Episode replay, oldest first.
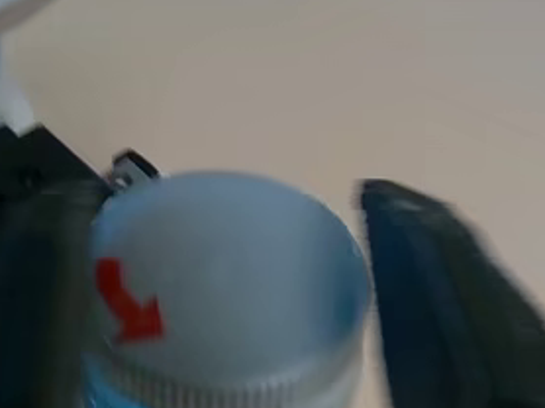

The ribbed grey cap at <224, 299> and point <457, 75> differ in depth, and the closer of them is the ribbed grey cap at <224, 299>.
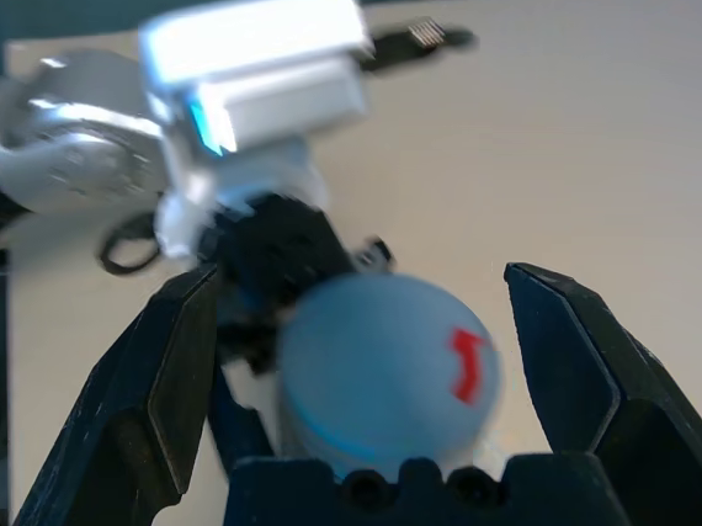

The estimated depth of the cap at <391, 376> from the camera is 11.1 centimeters.
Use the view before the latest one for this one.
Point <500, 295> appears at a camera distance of 10.0 centimeters.
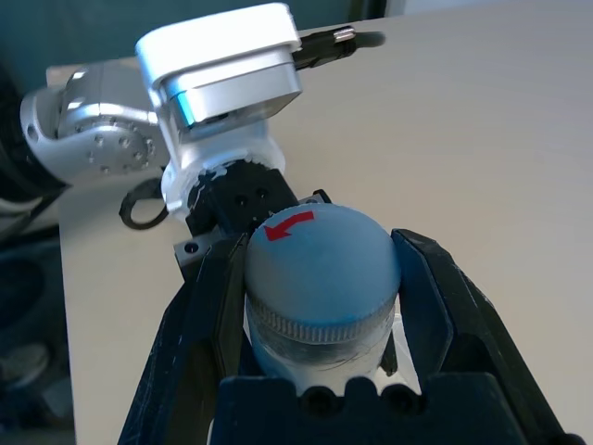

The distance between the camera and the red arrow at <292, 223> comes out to 13.0 centimeters.
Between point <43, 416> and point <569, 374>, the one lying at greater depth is point <43, 416>.
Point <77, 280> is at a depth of 29.7 centimeters.
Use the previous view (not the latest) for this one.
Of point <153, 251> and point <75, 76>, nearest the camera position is point <75, 76>.
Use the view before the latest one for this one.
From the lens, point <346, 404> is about 10.5 centimeters away.
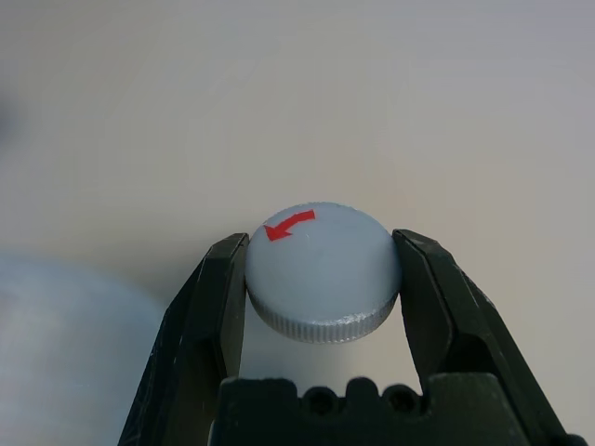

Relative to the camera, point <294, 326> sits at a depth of 10.4 centimeters.
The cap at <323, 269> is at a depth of 11.1 centimeters.
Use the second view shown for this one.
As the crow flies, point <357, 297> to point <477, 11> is 70.3 centimeters.
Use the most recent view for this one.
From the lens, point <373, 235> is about 12.0 centimeters away.
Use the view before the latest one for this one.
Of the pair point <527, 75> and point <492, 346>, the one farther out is point <527, 75>.
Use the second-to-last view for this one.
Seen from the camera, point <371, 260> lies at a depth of 11.3 centimeters.
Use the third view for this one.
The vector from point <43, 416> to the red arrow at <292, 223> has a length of 99.4 centimeters.
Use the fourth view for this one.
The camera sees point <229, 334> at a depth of 8.7 centimeters.
